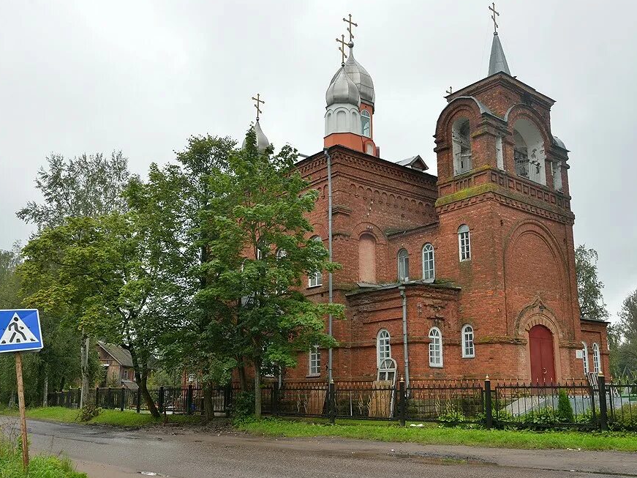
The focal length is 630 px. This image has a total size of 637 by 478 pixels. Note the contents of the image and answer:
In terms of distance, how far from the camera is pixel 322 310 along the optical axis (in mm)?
18862

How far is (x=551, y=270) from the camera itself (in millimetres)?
24251

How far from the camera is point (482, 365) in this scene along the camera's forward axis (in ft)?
69.8

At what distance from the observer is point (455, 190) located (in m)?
23.5

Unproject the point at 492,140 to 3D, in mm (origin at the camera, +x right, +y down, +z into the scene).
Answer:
(6339, -3595, 22806)

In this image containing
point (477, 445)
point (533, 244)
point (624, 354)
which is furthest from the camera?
point (624, 354)

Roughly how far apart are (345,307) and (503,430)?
869 cm

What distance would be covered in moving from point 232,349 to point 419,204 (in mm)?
11716

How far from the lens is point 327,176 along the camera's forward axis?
25.1 meters

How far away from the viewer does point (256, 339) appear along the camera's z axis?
64.7 feet

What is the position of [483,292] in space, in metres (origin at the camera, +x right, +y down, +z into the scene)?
(5.73, 1.85, 21.71)

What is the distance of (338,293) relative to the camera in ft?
78.0

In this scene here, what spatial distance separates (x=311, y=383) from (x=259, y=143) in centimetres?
1372

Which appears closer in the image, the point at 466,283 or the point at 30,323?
the point at 30,323

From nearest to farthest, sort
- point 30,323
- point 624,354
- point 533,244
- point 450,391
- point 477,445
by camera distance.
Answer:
1. point 30,323
2. point 477,445
3. point 450,391
4. point 533,244
5. point 624,354

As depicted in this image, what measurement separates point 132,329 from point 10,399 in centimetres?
2248

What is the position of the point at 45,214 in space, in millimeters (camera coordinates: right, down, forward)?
(-13336, -1216, 30741)

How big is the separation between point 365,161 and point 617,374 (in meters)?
31.4

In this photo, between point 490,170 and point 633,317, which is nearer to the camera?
point 490,170

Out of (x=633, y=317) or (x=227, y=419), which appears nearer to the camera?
(x=227, y=419)

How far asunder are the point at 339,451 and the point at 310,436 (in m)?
3.24

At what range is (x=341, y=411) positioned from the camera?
69.7 feet

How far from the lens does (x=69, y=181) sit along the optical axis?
1209 inches
